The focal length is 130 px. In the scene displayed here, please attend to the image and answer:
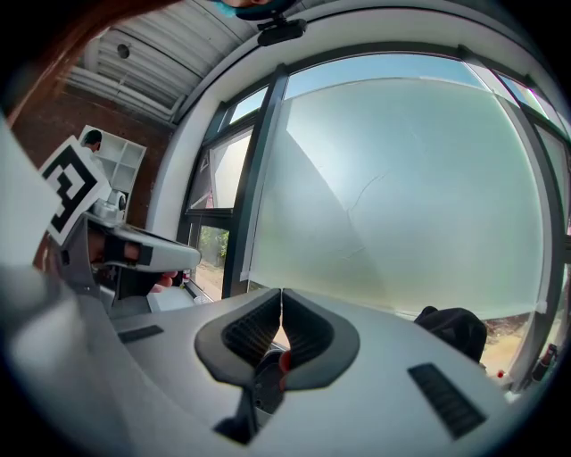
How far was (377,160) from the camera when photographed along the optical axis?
45.5cm

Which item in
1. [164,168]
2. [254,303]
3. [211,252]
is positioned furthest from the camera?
[164,168]

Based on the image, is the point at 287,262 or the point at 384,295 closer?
the point at 384,295

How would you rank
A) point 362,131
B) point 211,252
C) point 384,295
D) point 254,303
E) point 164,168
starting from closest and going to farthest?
point 254,303 < point 384,295 < point 362,131 < point 211,252 < point 164,168

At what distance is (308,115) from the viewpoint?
67.0cm

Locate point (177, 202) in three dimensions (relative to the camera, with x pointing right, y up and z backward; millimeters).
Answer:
(-1040, 219, -1099)

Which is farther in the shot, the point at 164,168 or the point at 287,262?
the point at 164,168

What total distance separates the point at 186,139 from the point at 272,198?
1242 millimetres

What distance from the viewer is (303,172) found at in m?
0.625

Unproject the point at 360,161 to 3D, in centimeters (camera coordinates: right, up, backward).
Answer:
(31.8, 26.7, -49.1)

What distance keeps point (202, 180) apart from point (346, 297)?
1.530 metres

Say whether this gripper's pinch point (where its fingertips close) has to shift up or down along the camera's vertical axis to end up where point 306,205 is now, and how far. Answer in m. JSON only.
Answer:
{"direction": "up", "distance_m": 0.138}

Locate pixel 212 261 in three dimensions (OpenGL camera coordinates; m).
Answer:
(-0.551, -0.278, -0.938)

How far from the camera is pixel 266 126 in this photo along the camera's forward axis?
723mm

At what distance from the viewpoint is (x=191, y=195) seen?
1.147 metres

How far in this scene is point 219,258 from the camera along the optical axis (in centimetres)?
89.0

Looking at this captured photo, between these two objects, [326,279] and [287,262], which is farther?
[287,262]

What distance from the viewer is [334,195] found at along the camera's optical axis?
0.533 m

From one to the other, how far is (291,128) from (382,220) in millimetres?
710

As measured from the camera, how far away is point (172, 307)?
0.684m

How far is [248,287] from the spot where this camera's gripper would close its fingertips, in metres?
0.686

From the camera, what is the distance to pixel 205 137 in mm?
1203

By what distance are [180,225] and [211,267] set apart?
585mm

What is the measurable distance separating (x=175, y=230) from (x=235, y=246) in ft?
3.131

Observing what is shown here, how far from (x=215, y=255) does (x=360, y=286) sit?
936 mm

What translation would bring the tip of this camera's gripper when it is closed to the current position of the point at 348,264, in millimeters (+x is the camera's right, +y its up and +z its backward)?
(241, -94, -353)

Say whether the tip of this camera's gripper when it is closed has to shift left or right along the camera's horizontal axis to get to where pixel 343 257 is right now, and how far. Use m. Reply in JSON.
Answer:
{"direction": "right", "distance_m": 0.227}
